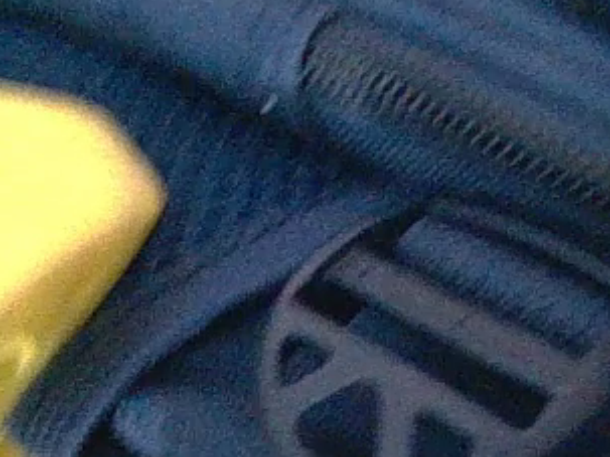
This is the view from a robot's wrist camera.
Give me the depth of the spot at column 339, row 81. 87 mm
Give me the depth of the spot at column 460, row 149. 81 mm
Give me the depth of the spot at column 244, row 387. 79 mm
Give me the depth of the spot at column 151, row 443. 80 mm
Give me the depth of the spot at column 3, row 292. 69 mm
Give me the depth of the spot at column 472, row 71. 81 mm
